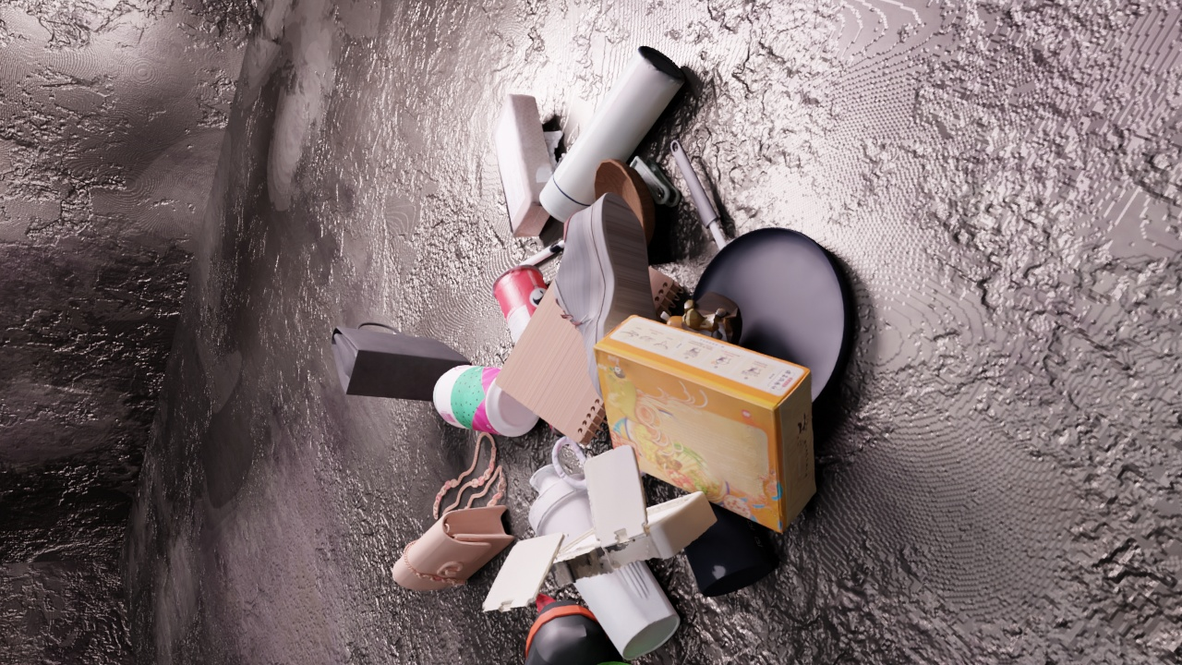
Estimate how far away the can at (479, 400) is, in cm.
115.5
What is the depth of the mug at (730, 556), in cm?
82.5
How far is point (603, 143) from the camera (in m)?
0.99
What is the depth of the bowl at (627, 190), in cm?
98.3
